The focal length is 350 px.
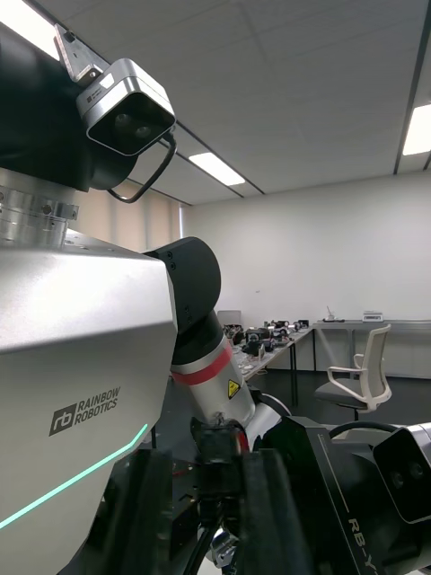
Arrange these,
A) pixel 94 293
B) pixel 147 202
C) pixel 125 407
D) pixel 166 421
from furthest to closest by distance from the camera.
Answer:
1. pixel 147 202
2. pixel 166 421
3. pixel 125 407
4. pixel 94 293

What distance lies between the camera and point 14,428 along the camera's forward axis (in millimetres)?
176

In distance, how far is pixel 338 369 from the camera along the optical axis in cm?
268.5

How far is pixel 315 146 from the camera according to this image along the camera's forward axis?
3.647 meters

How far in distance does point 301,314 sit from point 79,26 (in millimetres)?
3899

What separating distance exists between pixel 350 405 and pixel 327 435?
2461 mm

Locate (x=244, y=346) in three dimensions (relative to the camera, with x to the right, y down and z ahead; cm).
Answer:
(29.6, 50.2, 307.0)

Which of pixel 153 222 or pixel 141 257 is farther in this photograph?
pixel 153 222

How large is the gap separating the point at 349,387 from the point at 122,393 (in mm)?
2615

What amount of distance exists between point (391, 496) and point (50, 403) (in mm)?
201

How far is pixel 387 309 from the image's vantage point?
4.280 meters

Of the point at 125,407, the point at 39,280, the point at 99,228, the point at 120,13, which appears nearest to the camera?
the point at 39,280

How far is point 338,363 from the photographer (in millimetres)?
4448

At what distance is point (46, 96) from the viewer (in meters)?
0.192

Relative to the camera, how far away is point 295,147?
12.046 ft

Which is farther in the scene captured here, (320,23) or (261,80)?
(261,80)

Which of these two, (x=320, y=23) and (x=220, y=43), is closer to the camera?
(x=320, y=23)

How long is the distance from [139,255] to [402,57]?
9.297ft

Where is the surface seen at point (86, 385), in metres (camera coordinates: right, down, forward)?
(-0.075, 0.059, 0.213)

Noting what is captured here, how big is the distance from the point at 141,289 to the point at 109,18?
233.4 cm

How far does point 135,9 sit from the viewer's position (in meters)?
1.901

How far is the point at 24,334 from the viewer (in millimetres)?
168

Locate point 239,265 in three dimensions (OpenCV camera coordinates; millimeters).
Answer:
(432, -345, 5319)
